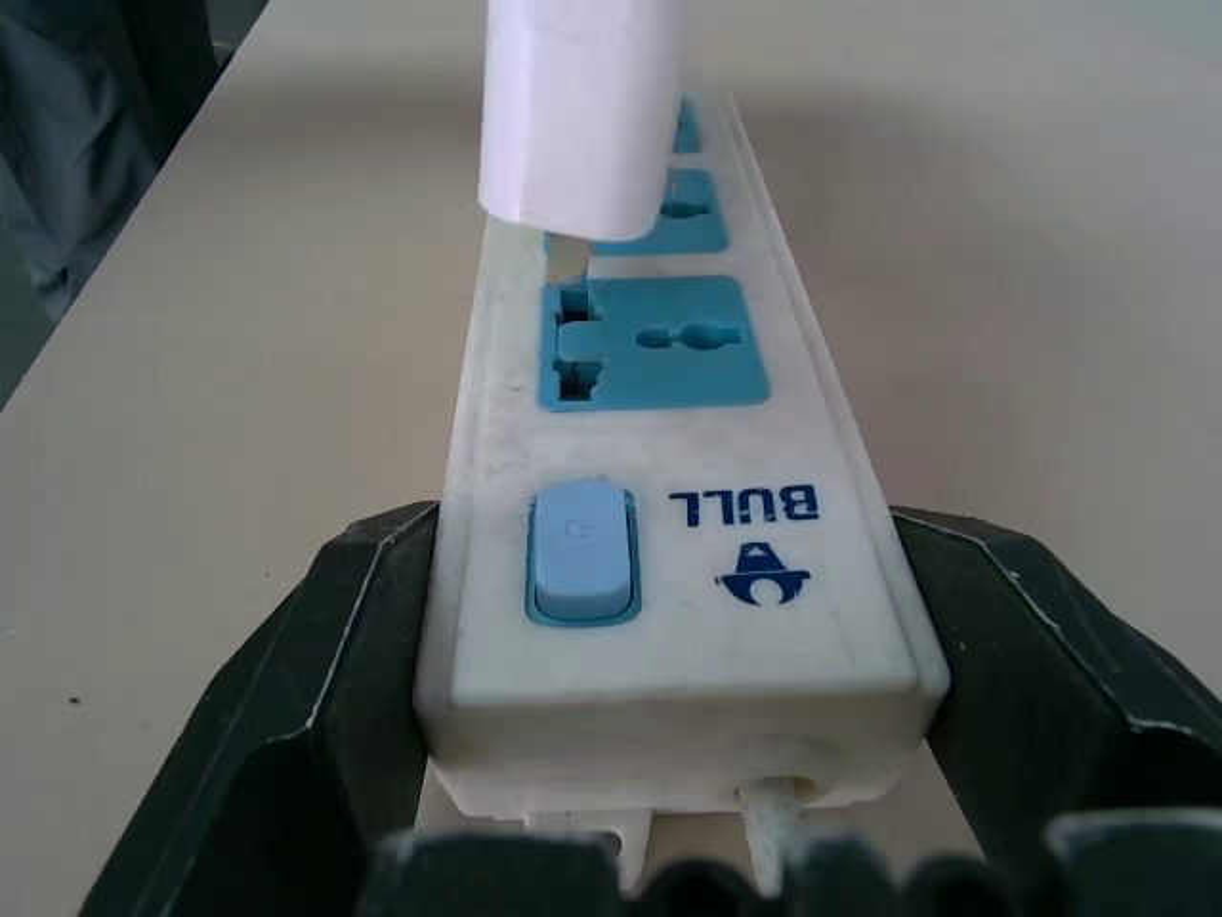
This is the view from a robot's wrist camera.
the blue switch est. width (cm) = 1.2
the blue switch depth (cm) = 8.0
distance between the blue switch and the white charger (cm) = 5.1
camera depth of the white charger (cm) = 8.7
